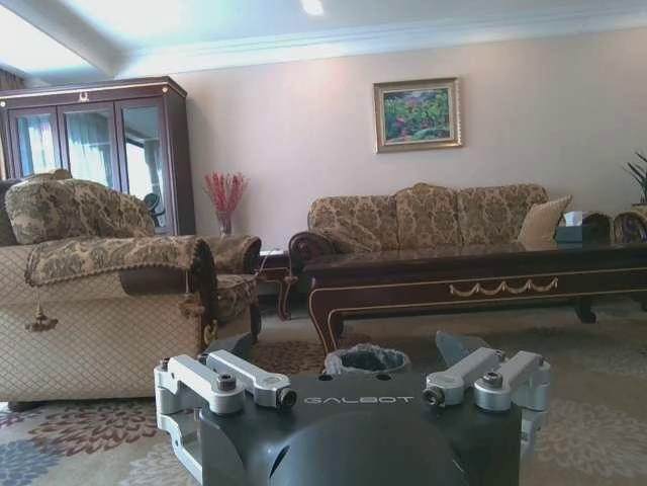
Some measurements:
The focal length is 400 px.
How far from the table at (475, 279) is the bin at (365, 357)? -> 0.67m.
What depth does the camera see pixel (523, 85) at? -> 3.54m.
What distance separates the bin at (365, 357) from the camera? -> 1.25m.
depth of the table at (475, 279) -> 1.64m.
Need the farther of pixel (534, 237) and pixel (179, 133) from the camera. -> Pixel (179, 133).
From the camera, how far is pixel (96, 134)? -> 3.36m.
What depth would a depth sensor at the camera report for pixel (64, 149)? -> 3.35m.
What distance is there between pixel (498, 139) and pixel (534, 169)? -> 0.42m.
